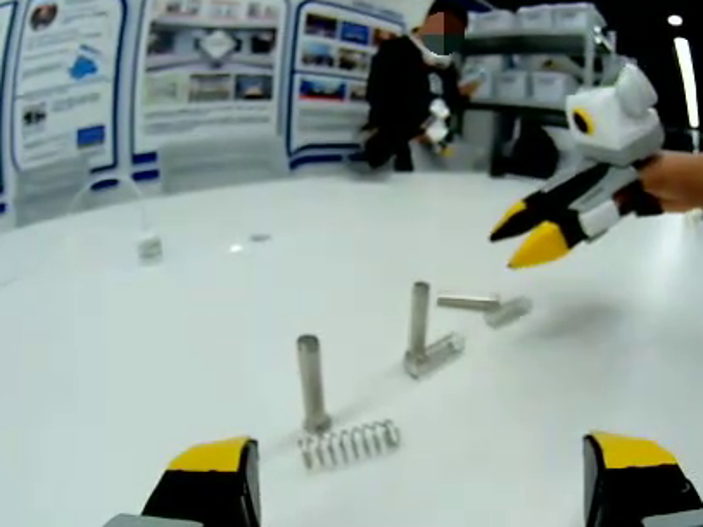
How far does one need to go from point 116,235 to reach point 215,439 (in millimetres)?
533

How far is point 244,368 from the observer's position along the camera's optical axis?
245 mm

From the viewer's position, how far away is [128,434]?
0.174m

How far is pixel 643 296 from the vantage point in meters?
0.346

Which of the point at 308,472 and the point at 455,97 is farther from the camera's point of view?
the point at 455,97

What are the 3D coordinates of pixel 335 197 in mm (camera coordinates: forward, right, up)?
(855, -39, 154)

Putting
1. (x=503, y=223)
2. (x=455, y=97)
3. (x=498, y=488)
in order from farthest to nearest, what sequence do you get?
(x=455, y=97), (x=503, y=223), (x=498, y=488)

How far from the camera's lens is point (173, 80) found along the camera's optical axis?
1.726 m

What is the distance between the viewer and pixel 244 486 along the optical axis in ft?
0.263

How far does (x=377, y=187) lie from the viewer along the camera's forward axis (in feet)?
3.324

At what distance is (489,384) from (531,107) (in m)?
2.511

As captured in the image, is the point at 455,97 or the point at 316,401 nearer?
the point at 316,401

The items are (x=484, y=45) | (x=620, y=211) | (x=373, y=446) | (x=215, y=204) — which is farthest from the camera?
(x=484, y=45)

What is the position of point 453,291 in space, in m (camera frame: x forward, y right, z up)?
(0.364, 0.104, -0.028)

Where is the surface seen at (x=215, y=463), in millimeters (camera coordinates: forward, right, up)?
(88, -41, -55)

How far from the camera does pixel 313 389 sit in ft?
0.589

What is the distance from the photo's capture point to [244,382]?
0.230 m

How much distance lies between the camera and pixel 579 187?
278 mm

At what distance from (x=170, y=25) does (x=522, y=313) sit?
2.244 metres

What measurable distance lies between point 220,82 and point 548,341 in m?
2.204

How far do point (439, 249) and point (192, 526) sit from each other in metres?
0.468

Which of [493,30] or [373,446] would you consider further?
[493,30]

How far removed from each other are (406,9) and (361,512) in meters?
3.168
